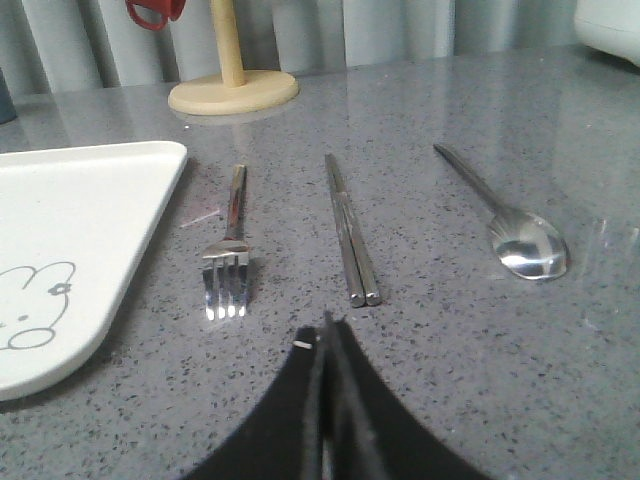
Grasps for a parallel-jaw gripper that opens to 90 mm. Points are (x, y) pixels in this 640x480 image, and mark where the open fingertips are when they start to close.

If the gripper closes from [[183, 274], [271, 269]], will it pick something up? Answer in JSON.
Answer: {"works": true}

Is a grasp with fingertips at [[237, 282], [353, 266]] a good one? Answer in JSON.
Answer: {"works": false, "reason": "finger_hits_object"}

